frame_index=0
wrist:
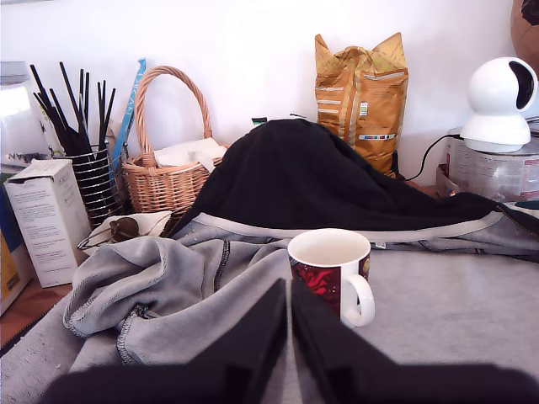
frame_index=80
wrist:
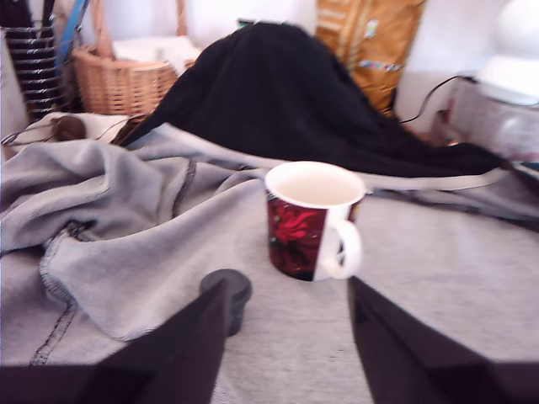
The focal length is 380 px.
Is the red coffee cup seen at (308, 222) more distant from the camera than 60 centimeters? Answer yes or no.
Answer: no
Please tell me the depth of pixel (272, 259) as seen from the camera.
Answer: Its depth is about 34.5 centimeters.
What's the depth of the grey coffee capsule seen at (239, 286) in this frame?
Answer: Depth: 26.3 centimeters.
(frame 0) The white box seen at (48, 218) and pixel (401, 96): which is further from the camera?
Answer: My answer is pixel (401, 96).
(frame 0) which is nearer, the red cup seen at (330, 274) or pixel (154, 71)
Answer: The red cup seen at (330, 274) sits closer.
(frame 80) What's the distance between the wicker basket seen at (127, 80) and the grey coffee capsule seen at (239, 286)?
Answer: Around 33.8 centimeters.
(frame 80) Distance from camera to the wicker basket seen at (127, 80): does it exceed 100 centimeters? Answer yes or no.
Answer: no
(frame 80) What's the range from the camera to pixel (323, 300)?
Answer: Somewhere near 31.3 centimeters.
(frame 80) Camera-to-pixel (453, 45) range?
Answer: 61.1 centimeters from the camera.
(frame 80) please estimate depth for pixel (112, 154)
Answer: Its depth is about 34.0 centimeters.
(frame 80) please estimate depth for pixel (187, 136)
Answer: Roughly 44.1 centimeters.
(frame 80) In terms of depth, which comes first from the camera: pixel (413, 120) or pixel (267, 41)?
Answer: Going with pixel (267, 41).
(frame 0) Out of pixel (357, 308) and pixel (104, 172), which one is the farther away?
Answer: Pixel (104, 172) is the more distant one.
